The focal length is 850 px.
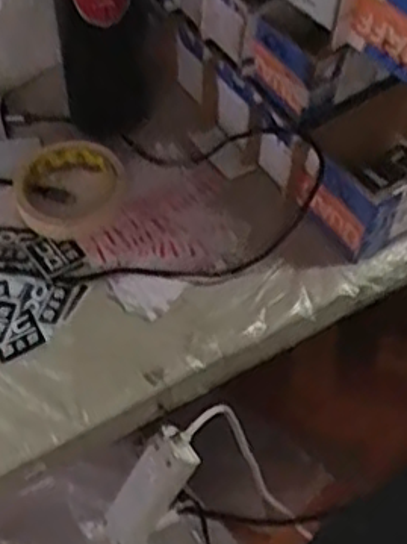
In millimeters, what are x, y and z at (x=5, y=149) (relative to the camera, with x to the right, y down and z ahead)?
(-186, -115, 788)

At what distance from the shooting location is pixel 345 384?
1524 millimetres

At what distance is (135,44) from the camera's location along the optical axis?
75.7 cm

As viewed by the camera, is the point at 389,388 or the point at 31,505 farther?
the point at 389,388

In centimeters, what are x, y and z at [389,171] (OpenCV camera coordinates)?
(15.9, -8.5, 74.6)

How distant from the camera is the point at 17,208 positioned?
2.399ft

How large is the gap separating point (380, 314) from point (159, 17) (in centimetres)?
81.9

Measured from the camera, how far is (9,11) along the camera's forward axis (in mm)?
761

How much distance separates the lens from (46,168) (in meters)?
0.749

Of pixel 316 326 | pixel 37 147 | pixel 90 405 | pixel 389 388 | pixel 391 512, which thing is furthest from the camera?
pixel 389 388

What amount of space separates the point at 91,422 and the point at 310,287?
0.206 metres

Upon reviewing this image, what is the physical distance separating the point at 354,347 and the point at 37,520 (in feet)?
2.578

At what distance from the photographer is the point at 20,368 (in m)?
0.650

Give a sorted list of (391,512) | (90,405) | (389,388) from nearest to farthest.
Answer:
(391,512)
(90,405)
(389,388)

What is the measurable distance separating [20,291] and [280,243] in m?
0.215

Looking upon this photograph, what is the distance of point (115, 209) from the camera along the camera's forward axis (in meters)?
0.737

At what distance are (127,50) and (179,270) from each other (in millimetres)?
206

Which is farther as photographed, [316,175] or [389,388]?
[389,388]

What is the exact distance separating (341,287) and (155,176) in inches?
7.76

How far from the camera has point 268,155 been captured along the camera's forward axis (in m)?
0.739

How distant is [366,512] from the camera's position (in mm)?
451

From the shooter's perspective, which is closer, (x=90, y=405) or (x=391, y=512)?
(x=391, y=512)

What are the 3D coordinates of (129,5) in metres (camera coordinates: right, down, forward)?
(-0.060, -0.216, 0.692)
